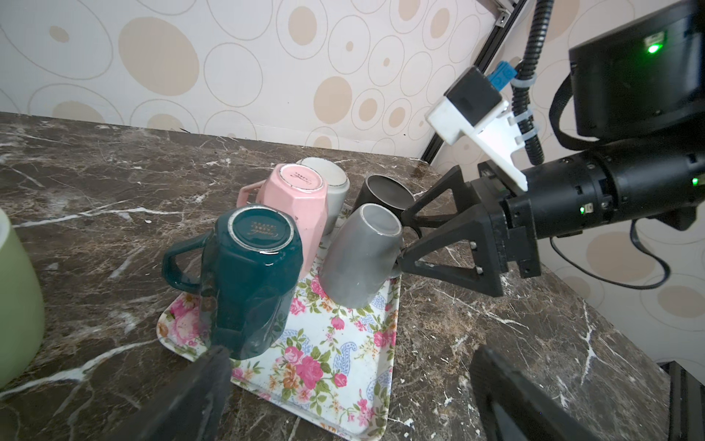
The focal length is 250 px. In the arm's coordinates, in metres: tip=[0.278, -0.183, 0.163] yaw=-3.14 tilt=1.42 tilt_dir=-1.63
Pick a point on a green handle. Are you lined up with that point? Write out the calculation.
Green handle: at (179, 280)
Going straight down, the gripper lands: below the image
Offset right in the image ~ -0.116 m
Offset up in the image ~ 0.109 m
Image right, in the arm's axes = (cos(yaw), sin(yaw)) = (cos(-3.14), sin(-3.14)) = (-1.000, -0.002)
Image up, in the arm's axes = (-sin(yaw), cos(yaw)) = (0.002, -1.000)
Move = offset right * image right + offset up * image up = -0.116 * (-1.000, -0.002) + 0.109 * (0.002, -1.000) = (0.116, -0.109) m
Target = tip + move = (0.278, -0.183) + (0.116, -0.109) = (0.394, -0.292) m
Length of the move = sqrt(0.116**2 + (-0.109)**2) = 0.159 m
Lined up (within 0.02 m)? 0.159 >= 0.02, so no
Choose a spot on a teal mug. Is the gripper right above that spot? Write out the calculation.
Teal mug: at (253, 251)
Going straight down, the gripper lands: below the image
Offset right in the image ~ -0.053 m
Offset up in the image ~ 0.078 m
Image right, in the arm's axes = (cos(yaw), sin(yaw)) = (cos(-3.14), sin(-3.14)) = (-1.000, -0.002)
Image up, in the arm's axes = (-sin(yaw), cos(yaw)) = (0.002, -1.000)
Move = offset right * image right + offset up * image up = -0.053 * (-1.000, -0.002) + 0.078 * (0.002, -1.000) = (0.053, -0.078) m
Target = tip + move = (0.278, -0.183) + (0.053, -0.078) = (0.331, -0.261) m
Length of the move = sqrt(0.053**2 + (-0.078)**2) = 0.094 m
Lined up (within 0.02 m)? 0.094 >= 0.02, so no
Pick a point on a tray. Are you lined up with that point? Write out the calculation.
Tray: at (321, 372)
Going straight down, the gripper lands: below the image
Offset right in the image ~ 0.031 m
Offset up in the image ~ 0.065 m
Image right, in the arm's axes = (cos(yaw), sin(yaw)) = (cos(-3.14), sin(-3.14)) = (-1.000, -0.002)
Image up, in the arm's axes = (-sin(yaw), cos(yaw)) = (0.002, -1.000)
Move = offset right * image right + offset up * image up = 0.031 * (-1.000, -0.002) + 0.065 * (0.002, -1.000) = (-0.031, -0.065) m
Target = tip + move = (0.278, -0.183) + (-0.031, -0.065) = (0.247, -0.248) m
Length of the move = sqrt((-0.031)**2 + (-0.065)**2) = 0.072 m
Lined up (within 0.02 m)? 0.072 >= 0.02, so no
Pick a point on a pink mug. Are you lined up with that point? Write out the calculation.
Pink mug: at (295, 189)
Going straight down, the gripper lands: below the image
Offset right in the image ~ -0.039 m
Offset up in the image ~ 0.161 m
Image right, in the arm's axes = (cos(yaw), sin(yaw)) = (cos(-3.14), sin(-3.14)) = (-1.000, -0.002)
Image up, in the arm's axes = (-sin(yaw), cos(yaw)) = (0.002, -1.000)
Move = offset right * image right + offset up * image up = -0.039 * (-1.000, -0.002) + 0.161 * (0.002, -1.000) = (0.039, -0.161) m
Target = tip + move = (0.278, -0.183) + (0.039, -0.161) = (0.317, -0.344) m
Length of the move = sqrt(0.039**2 + (-0.161)**2) = 0.166 m
Lined up (within 0.02 m)? 0.166 >= 0.02, so no
